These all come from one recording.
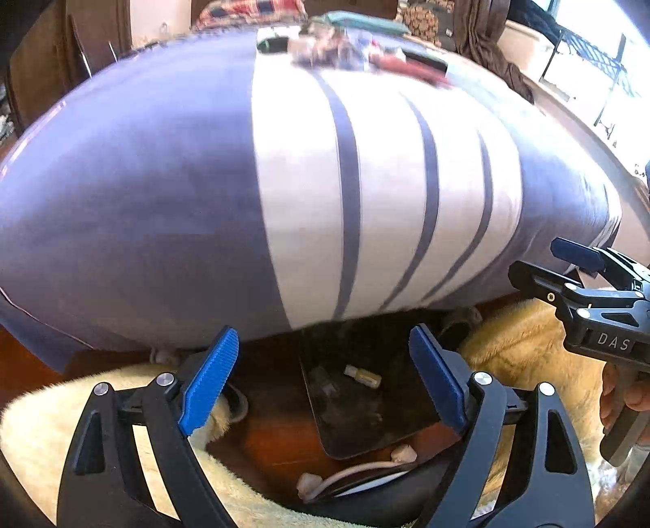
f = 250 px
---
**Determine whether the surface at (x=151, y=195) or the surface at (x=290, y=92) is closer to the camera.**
the surface at (x=151, y=195)

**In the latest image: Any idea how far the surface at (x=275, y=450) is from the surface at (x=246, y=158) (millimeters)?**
approximately 523 mm

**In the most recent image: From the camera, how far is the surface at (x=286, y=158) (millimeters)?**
approximately 119 mm

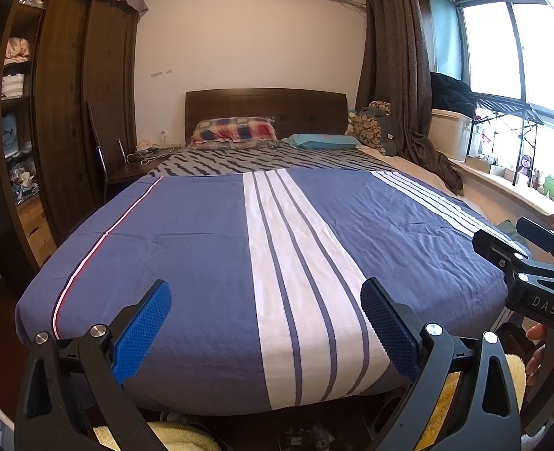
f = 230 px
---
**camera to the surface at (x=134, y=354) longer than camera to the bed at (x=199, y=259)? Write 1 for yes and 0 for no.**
0

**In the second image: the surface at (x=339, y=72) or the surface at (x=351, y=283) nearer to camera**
the surface at (x=351, y=283)

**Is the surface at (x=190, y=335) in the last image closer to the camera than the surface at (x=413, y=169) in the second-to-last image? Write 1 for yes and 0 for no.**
0

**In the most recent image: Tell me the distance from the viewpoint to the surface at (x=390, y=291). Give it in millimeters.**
approximately 366 mm

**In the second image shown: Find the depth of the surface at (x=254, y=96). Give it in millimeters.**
approximately 1809 mm

